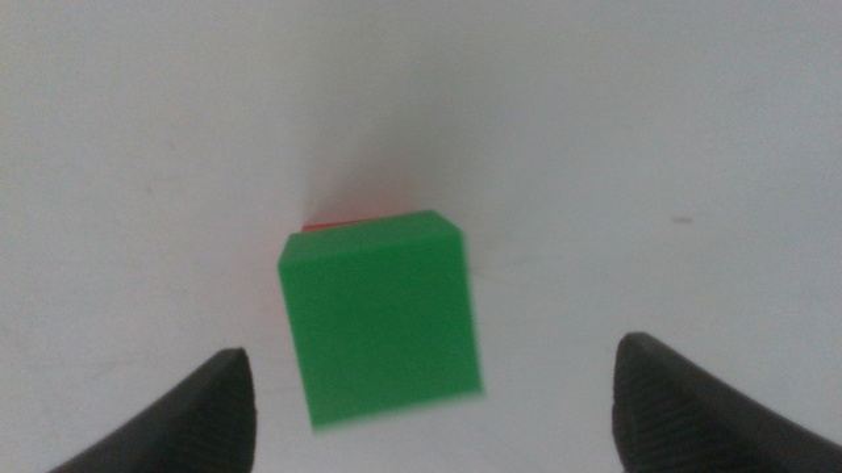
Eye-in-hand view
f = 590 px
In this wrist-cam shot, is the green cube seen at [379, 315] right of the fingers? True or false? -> false
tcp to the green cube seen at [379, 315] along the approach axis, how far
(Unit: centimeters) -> 3.3
